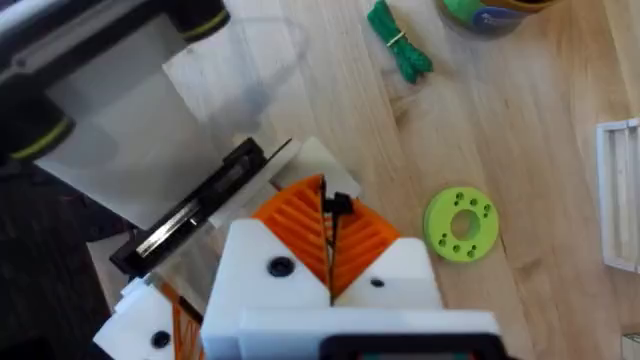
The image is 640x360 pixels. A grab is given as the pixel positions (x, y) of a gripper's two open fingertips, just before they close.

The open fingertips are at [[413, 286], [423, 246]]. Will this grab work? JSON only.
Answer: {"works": false, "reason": "finger_hits_object"}

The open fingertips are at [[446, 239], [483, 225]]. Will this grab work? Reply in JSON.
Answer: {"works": false, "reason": "too_narrow"}

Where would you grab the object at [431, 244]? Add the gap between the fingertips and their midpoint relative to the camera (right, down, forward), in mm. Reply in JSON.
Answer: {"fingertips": [[416, 233], [454, 220]], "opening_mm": 50, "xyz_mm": [132, 62, 434]}

